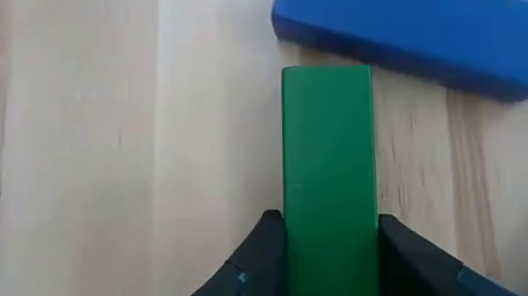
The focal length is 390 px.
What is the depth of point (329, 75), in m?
0.091
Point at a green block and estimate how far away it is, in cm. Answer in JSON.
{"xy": [329, 164], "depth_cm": 8.9}
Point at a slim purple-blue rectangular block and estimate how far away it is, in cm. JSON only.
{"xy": [382, 13], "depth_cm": 9.9}
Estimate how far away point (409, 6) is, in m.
0.099
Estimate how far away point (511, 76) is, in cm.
9.7
